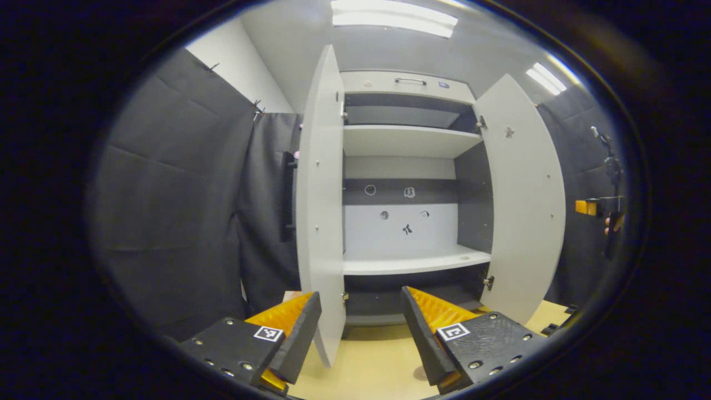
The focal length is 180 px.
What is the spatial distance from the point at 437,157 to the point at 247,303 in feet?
4.805

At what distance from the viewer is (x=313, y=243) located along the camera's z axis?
19.9 cm

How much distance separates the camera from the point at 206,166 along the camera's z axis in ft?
2.194

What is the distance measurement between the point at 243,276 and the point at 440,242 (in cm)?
112.4

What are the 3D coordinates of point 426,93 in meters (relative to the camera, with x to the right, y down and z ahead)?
(0.254, -0.442, 0.478)

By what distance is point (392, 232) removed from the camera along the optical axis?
73.1 centimetres

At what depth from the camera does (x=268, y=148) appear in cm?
103.3

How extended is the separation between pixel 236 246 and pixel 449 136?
3.904 ft

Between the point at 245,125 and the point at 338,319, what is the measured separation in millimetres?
1342

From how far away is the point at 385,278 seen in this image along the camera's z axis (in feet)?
2.235

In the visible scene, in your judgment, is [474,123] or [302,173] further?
[474,123]

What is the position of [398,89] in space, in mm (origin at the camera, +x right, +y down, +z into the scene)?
(150, -448, 484)

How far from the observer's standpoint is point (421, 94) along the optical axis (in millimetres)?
480

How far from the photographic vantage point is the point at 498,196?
41.7cm

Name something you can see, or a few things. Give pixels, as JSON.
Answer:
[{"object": "wooden counter", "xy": [366, 366]}]

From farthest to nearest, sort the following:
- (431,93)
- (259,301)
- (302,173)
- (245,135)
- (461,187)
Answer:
(245,135)
(259,301)
(461,187)
(431,93)
(302,173)

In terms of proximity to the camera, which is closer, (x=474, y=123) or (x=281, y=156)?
(x=474, y=123)

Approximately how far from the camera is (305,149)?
0.186 meters
